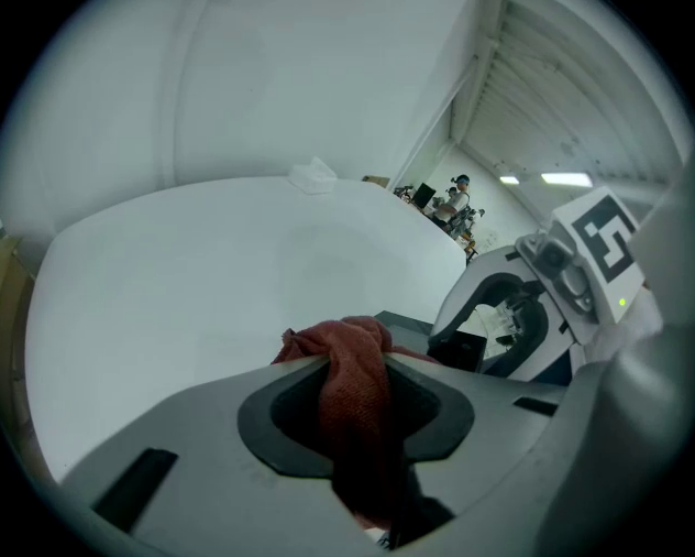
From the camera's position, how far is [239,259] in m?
0.207

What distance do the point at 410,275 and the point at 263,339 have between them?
30.5 cm

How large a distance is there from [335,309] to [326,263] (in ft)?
0.277

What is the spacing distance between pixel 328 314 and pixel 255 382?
0.152 meters

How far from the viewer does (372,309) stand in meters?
0.248

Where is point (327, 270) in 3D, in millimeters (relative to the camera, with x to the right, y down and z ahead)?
(-32, -13, 263)

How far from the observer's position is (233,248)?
213 mm

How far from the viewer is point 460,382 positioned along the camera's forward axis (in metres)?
0.060

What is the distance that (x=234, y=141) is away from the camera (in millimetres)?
290

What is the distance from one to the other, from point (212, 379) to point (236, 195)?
13.14 inches

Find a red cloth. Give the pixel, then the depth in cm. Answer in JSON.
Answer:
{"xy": [349, 397], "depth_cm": 7.6}

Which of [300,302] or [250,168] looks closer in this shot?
[300,302]

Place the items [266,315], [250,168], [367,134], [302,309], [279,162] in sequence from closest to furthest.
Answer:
[266,315], [302,309], [250,168], [279,162], [367,134]

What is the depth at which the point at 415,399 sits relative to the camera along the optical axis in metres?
0.068

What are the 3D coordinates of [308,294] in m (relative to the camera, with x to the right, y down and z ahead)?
(-0.053, 0.022, 0.222)

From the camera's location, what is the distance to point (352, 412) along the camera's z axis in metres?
0.072

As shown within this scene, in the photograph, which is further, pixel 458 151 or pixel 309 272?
pixel 458 151

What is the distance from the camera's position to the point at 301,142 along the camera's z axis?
1.506 ft
